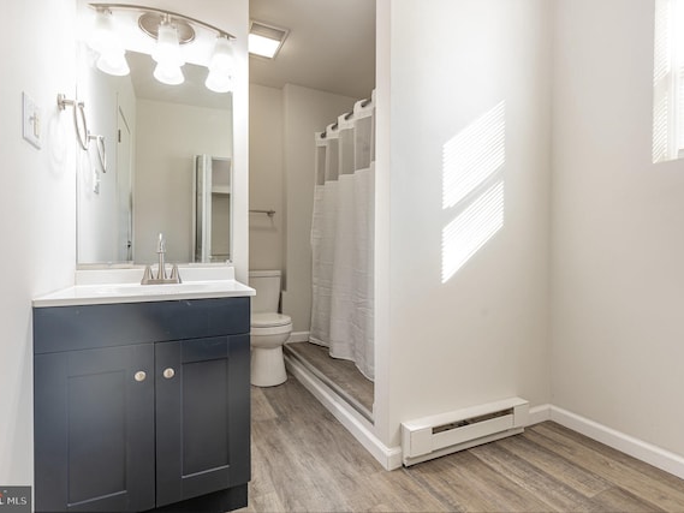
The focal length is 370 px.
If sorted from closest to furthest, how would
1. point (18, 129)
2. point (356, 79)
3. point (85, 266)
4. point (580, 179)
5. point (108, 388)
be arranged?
point (18, 129), point (108, 388), point (85, 266), point (580, 179), point (356, 79)

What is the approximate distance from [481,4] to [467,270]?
136 cm

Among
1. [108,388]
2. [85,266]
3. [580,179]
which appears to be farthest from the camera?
[580,179]

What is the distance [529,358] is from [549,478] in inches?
25.7

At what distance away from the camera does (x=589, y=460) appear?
1.72 meters

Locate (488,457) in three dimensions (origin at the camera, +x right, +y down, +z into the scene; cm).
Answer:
(69, 95, 175)

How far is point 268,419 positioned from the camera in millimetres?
2076

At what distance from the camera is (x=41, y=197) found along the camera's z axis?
1190 millimetres

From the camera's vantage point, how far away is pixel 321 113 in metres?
3.47

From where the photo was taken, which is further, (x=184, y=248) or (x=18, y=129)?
(x=184, y=248)

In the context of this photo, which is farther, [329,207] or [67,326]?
[329,207]

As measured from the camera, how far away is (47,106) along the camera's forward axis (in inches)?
49.0

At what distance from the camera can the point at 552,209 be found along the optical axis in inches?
84.3

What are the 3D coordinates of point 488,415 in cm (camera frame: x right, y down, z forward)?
(75, 81, 189)

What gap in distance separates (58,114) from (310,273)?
235 centimetres

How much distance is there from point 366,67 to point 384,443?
2.76 metres

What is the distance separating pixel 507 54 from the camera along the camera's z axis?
1975mm

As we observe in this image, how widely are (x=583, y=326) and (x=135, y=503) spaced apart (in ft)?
7.18

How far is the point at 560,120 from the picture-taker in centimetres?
209

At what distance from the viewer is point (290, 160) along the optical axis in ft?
11.0

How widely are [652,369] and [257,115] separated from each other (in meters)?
3.27

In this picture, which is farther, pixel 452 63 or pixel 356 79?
pixel 356 79

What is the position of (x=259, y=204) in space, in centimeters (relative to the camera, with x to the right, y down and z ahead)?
(-78, -48, 339)
